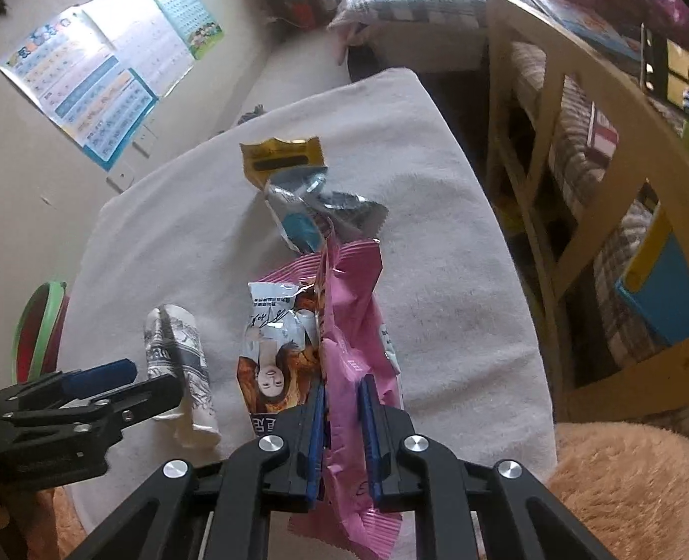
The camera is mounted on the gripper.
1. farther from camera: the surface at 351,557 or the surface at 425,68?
the surface at 425,68
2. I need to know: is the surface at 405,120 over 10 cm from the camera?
yes
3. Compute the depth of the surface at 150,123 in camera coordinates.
83 cm
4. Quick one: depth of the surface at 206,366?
21 cm
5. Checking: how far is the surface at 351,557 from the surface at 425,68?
71 cm
